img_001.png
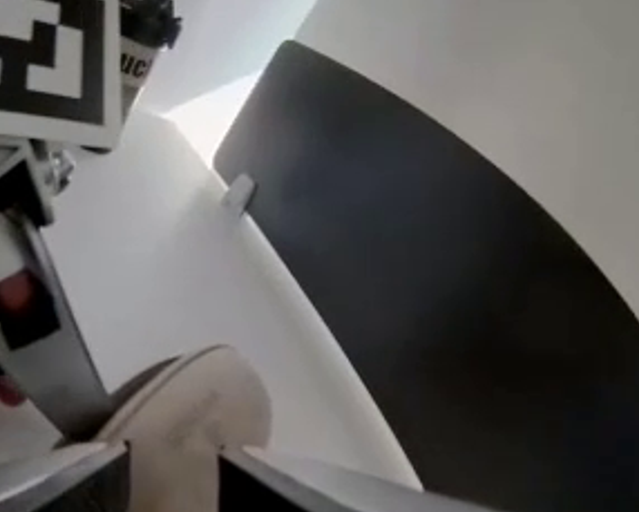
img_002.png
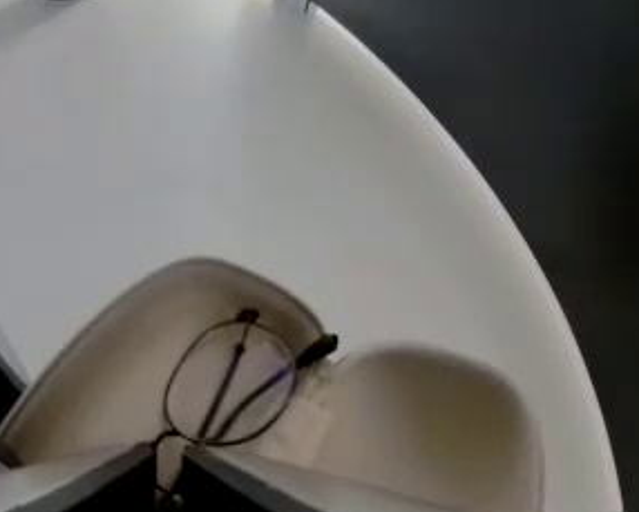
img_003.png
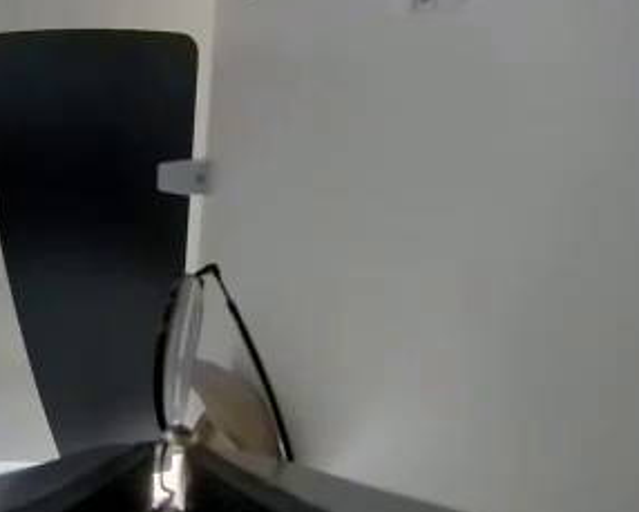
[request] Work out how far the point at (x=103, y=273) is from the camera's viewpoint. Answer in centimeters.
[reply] 35.4
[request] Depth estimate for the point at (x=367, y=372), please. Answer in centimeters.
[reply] 16.7
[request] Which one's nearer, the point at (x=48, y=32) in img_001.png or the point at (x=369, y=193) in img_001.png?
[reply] point at (x=48, y=32) in img_001.png
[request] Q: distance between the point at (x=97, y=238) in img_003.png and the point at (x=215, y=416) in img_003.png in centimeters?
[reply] 27.2
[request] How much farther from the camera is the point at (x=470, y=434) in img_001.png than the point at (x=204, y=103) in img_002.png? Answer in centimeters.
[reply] 9.8
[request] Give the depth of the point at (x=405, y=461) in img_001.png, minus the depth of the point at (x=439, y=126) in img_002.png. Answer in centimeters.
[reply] 7.6
